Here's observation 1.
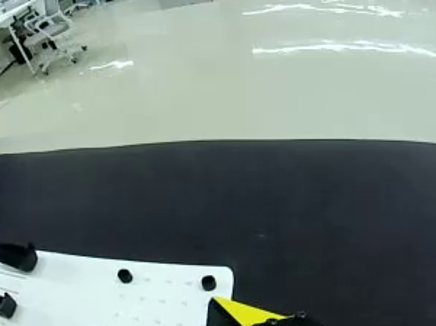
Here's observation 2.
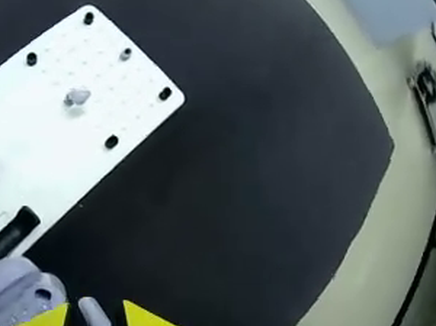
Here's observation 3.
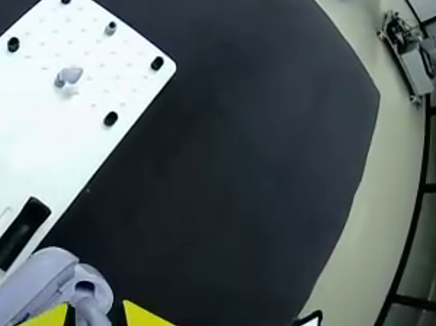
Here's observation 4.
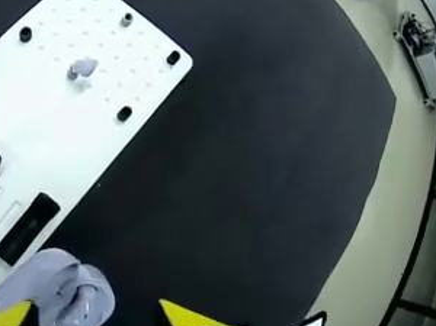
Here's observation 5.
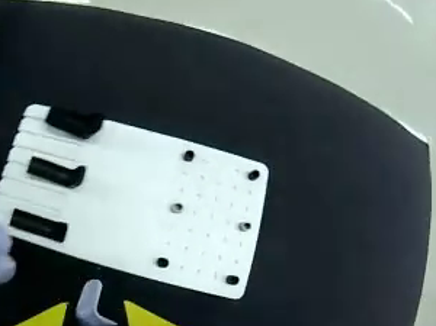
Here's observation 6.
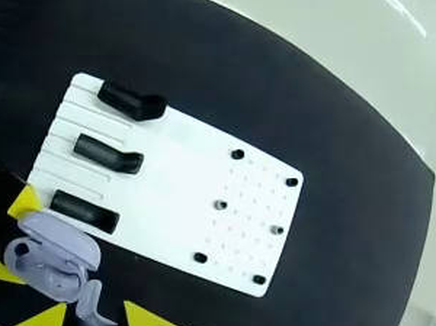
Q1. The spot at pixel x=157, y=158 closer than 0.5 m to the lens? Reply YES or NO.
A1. YES.

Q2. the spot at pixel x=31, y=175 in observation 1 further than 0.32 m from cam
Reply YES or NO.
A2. YES.

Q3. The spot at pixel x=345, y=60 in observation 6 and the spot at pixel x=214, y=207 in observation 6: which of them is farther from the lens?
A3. spot at pixel x=345, y=60 in observation 6

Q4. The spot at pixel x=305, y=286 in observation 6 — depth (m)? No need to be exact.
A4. 0.4

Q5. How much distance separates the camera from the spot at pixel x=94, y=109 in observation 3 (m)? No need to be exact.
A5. 0.3

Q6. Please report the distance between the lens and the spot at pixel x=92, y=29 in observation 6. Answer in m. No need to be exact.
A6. 0.3

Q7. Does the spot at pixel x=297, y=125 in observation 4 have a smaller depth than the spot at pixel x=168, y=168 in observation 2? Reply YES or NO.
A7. NO.

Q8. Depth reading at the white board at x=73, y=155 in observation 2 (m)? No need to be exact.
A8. 0.3

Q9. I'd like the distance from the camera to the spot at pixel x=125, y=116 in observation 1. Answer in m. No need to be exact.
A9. 1.9

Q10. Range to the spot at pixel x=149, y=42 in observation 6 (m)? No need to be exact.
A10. 0.3

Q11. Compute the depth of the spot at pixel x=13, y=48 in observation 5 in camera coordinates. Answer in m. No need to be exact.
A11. 0.3

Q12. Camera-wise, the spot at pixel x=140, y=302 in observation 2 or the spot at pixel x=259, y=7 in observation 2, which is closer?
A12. spot at pixel x=140, y=302 in observation 2

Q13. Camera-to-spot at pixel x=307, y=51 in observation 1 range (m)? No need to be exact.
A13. 2.2

